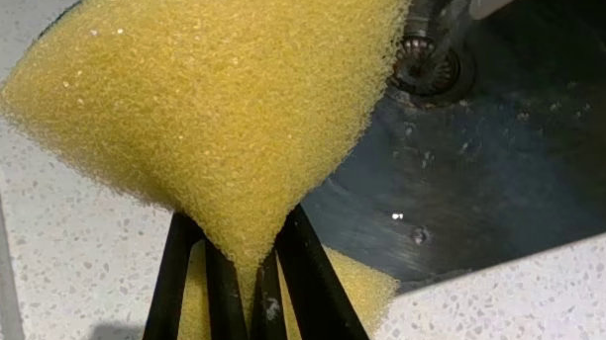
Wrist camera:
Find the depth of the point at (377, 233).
Looks like 60.2 centimeters.
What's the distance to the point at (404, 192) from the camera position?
Somewhere near 63.3 centimeters.
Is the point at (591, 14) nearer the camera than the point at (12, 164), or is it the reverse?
The point at (12, 164) is nearer the lens.
